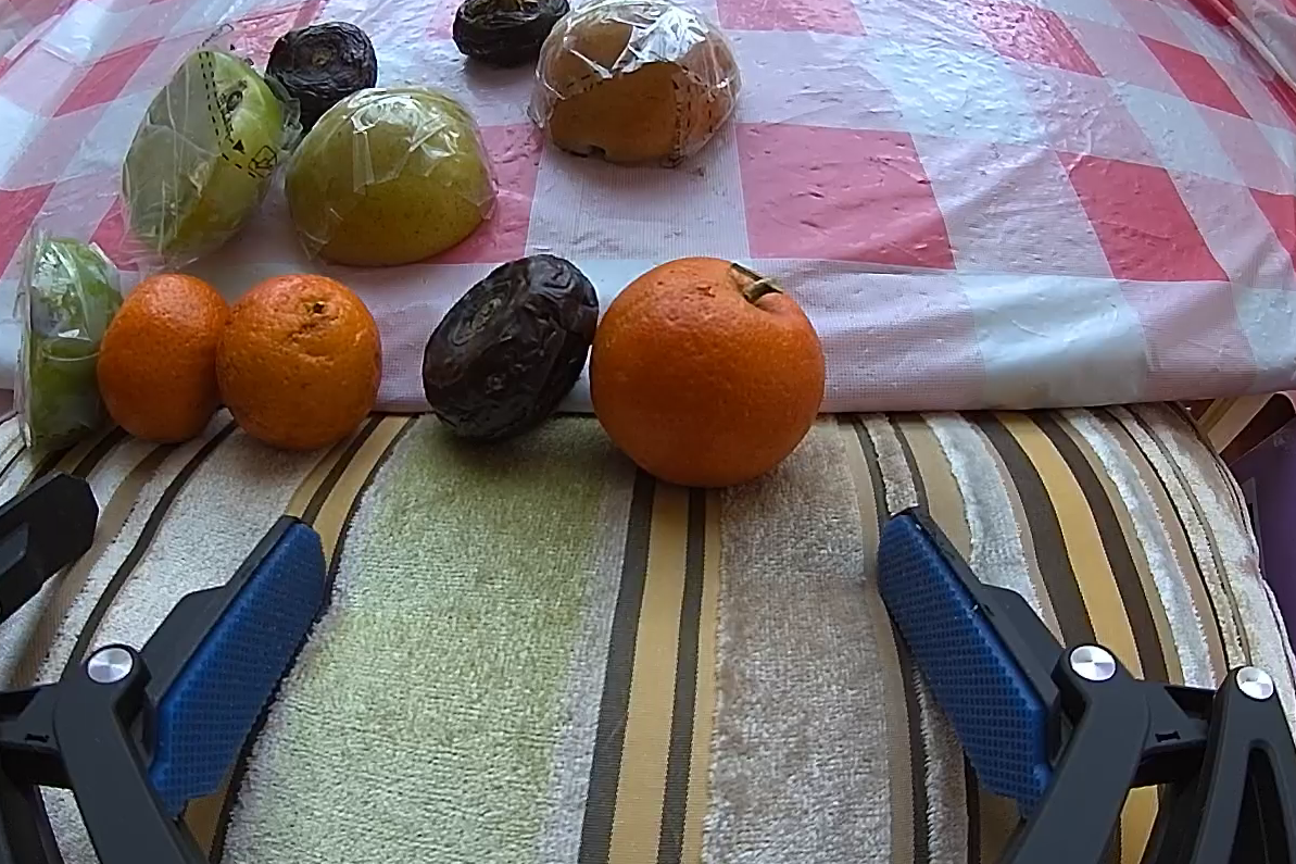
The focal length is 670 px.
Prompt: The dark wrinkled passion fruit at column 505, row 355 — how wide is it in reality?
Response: about 3.9 centimeters

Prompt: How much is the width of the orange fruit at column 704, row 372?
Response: about 4.1 centimeters

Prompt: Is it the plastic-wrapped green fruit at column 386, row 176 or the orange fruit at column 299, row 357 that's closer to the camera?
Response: the orange fruit

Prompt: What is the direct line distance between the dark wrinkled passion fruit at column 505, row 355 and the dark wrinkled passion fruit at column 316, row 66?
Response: about 14.2 centimeters

